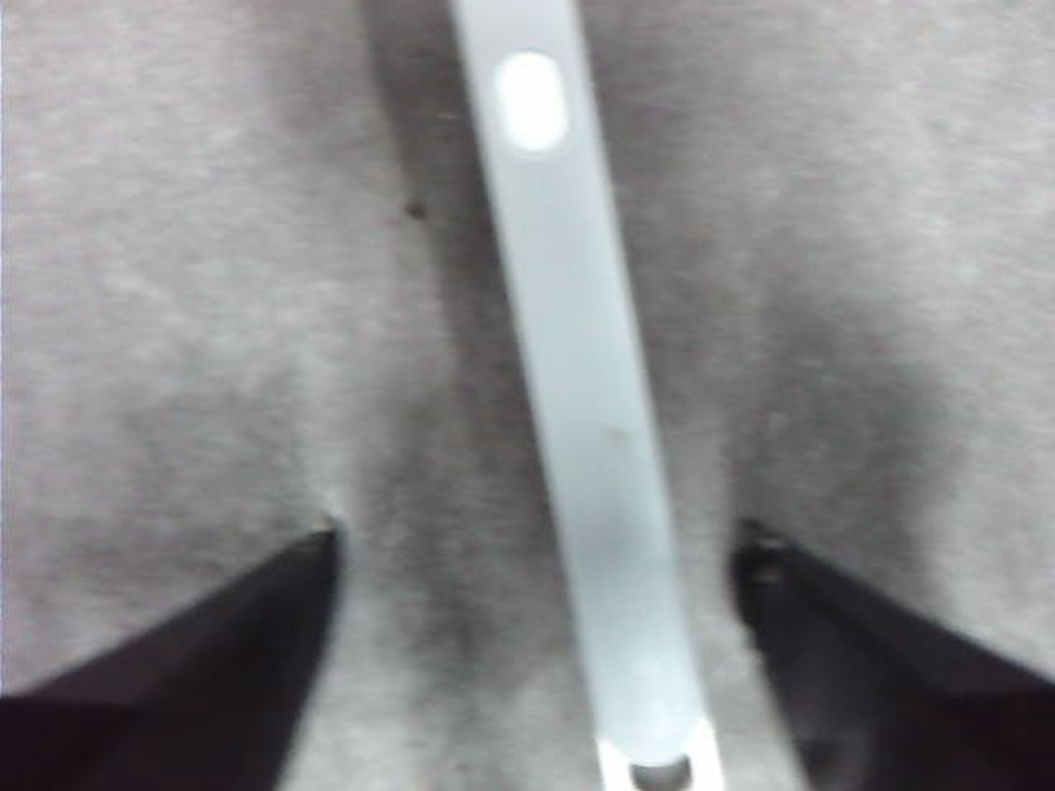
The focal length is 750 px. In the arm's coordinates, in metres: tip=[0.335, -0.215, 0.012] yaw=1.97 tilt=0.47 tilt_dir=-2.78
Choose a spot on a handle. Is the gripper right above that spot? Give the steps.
Handle: pixel (569, 365)
Spot straight below the gripper: (539, 547)
Gap right in the image ≈ 0.004 m
Gap up in the image ≈ 0.029 m
Image right, in the arm's axes = (cos(yaw), sin(yaw)) = (cos(1.97), sin(1.97)) = (-0.389, 0.921)
Image up, in the arm's axes = (-sin(yaw), cos(yaw)) = (-0.921, -0.389)
Move = gap right × image right + gap up × image up = 0.004 × (-0.389, 0.921) + 0.029 × (-0.921, -0.389) = (-0.028, -0.008) m
Target = tip + move = (0.335, -0.215) + (-0.028, -0.008) = (0.307, -0.223) m
Length of the move = √((-0.028)² + (-0.008)²) = 0.029 m
Lined up (within 0.02 m)? 0.029 ≥ 0.02, so no
